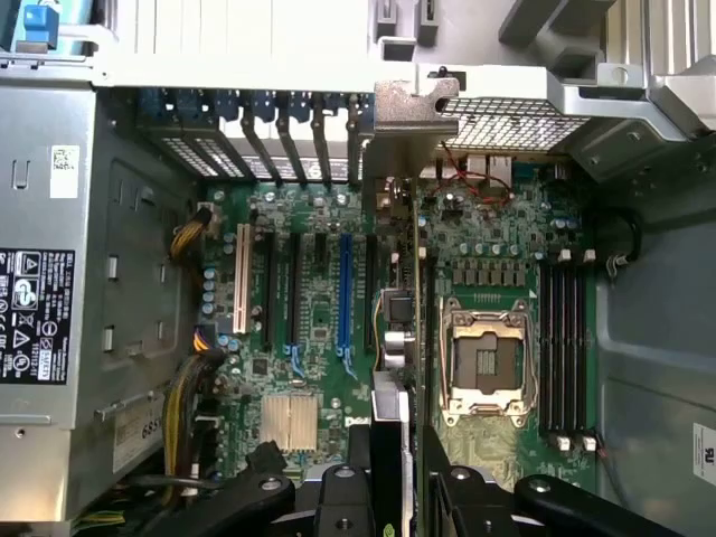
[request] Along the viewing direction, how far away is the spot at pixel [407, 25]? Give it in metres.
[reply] roughly 0.385 m
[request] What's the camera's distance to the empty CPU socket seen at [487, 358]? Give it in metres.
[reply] roughly 0.355 m
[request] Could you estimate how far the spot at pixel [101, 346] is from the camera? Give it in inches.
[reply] roughly 8.9 in
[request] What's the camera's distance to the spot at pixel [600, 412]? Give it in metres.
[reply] roughly 0.350 m
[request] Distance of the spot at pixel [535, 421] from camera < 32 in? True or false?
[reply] true
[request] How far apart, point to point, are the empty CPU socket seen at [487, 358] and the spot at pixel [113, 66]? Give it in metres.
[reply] roughly 0.315 m
